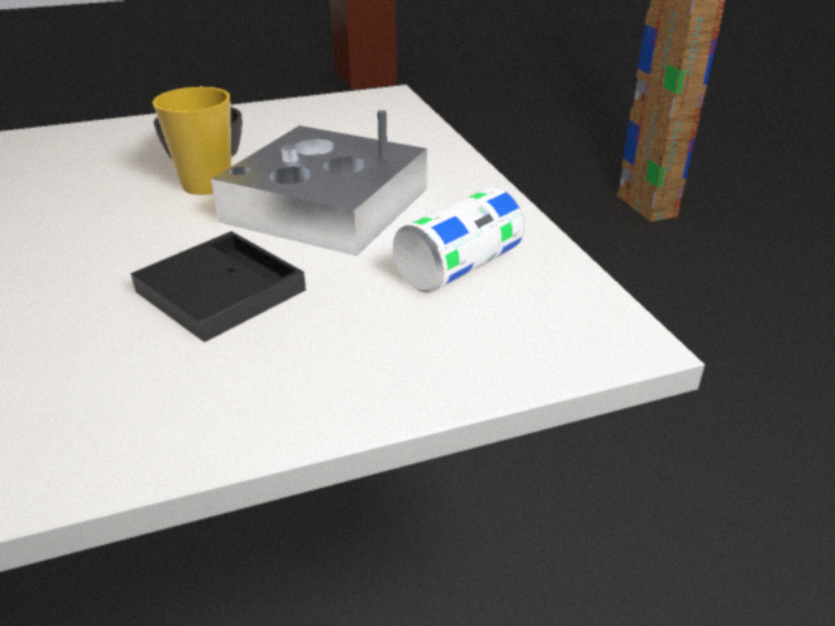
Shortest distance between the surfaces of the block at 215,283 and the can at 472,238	8.4 centimeters
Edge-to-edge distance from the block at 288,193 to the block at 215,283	3.9 centimeters
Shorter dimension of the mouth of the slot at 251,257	2.7 centimeters
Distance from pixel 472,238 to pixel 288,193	20.1 centimeters
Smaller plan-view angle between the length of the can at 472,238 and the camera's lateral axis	44°
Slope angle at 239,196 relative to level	90°
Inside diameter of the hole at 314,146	4.7 centimeters
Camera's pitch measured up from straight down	55°
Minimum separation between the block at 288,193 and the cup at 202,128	3.7 centimeters
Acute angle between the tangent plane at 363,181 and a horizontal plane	0°
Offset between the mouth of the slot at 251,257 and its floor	1.7 centimeters
